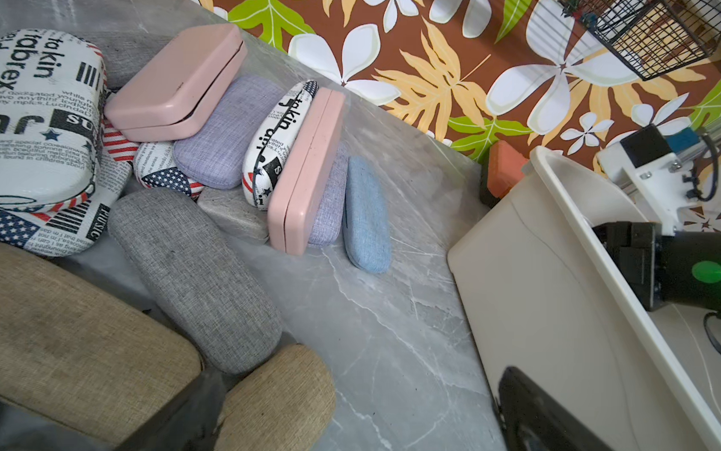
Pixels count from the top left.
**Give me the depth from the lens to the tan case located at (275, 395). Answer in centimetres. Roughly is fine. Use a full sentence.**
The camera sees the tan case located at (275, 395) at a depth of 20 centimetres.

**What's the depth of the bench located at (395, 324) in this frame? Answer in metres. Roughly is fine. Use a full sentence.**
The range from the camera to the bench located at (395, 324) is 0.32 metres.

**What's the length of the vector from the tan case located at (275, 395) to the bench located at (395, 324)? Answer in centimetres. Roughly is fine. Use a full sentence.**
In the real scene, the tan case located at (275, 395) and the bench located at (395, 324) are separated by 15 centimetres, point to point.

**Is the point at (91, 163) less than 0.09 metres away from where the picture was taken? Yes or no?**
No.

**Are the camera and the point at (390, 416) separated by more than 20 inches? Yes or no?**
No.

